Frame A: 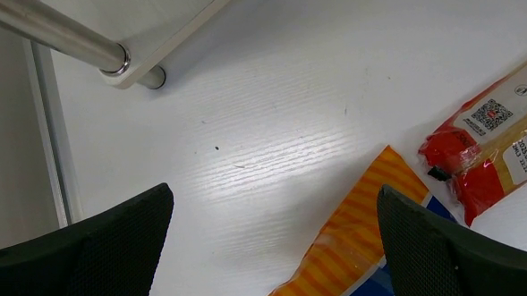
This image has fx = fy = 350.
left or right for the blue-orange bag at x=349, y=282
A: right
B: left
A
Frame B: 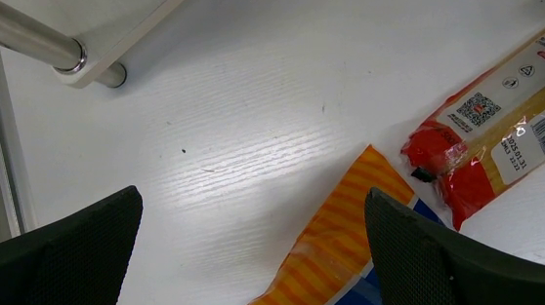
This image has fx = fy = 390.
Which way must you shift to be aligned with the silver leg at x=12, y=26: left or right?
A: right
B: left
B
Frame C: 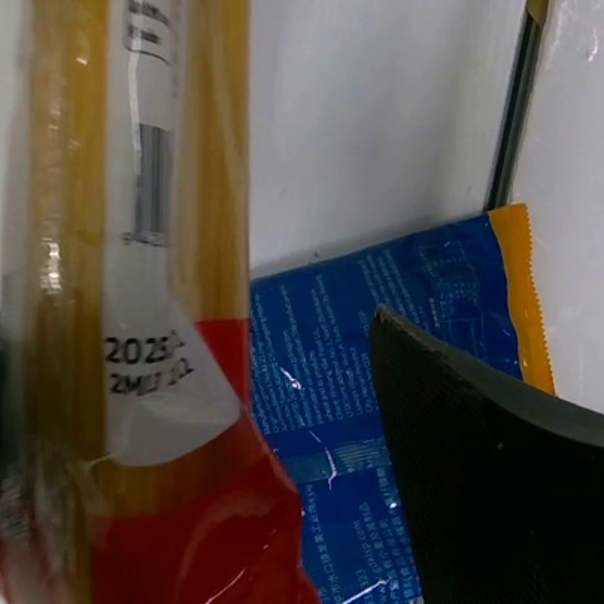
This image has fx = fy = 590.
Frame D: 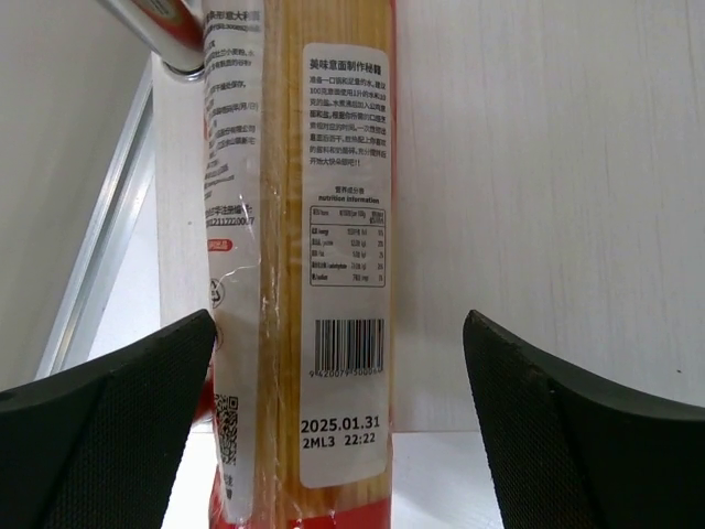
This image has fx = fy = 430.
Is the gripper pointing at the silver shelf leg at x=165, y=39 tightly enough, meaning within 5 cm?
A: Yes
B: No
B
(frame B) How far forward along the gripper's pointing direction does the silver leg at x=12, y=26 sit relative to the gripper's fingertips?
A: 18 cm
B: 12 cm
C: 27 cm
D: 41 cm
B
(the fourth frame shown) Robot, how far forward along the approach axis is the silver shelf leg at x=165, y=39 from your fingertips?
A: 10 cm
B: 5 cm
A
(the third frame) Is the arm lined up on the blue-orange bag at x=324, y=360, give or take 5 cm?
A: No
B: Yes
A
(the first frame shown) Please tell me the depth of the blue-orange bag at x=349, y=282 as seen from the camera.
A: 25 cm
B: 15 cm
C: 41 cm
A
